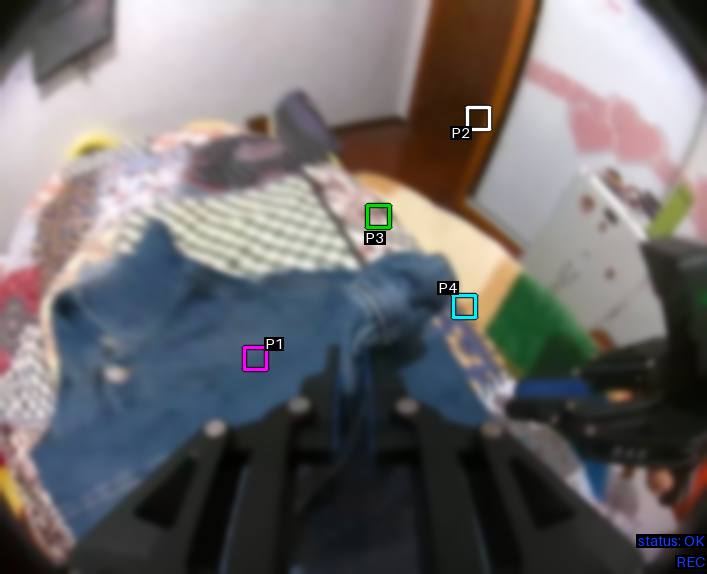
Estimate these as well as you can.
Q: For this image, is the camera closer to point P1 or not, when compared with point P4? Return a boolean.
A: true
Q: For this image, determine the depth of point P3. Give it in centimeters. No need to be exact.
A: 33 centimeters
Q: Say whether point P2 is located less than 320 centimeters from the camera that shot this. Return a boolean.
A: true
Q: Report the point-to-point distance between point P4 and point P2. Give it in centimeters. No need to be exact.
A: 173 centimeters
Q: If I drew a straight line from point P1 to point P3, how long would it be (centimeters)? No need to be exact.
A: 22 centimeters
